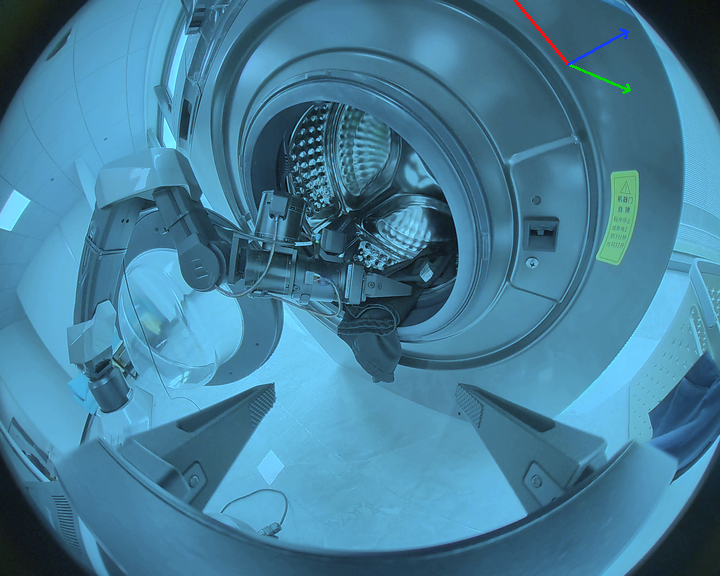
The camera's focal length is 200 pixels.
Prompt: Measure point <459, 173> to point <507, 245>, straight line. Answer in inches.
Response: 2 inches

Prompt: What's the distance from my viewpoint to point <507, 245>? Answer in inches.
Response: 4 inches

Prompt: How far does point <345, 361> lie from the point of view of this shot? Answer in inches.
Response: 22 inches

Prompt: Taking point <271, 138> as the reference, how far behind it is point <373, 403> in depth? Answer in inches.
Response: 13 inches

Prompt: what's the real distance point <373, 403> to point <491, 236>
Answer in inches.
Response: 21 inches

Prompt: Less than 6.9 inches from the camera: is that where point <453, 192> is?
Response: Yes

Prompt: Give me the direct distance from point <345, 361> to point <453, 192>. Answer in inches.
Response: 22 inches

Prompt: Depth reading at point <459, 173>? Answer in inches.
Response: 4 inches

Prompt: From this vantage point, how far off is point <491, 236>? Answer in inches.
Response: 4 inches

